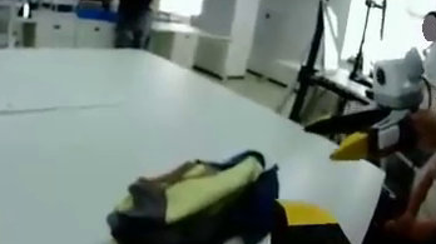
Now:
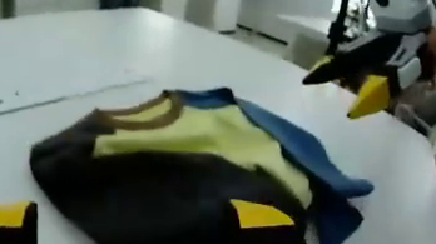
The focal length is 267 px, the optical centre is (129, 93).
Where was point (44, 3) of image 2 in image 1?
[62, 36]
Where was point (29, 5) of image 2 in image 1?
[48, 37]
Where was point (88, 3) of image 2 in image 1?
[101, 40]
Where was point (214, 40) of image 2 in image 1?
[191, 81]
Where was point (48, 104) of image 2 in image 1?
[42, 112]
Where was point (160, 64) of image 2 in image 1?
[133, 96]
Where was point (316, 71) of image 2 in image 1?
moved
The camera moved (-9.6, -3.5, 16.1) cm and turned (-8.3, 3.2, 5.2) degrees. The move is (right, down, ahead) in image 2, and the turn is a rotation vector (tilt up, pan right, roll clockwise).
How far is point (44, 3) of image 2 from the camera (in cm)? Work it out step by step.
Match in image 1: (62, 36)
Lens distortion: too large to triangulate
Estimated depth ≈ 208.7 cm
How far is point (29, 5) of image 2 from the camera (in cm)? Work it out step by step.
Match in image 1: (48, 37)
Lens distortion: too large to triangulate
Estimated depth ≈ 201.8 cm
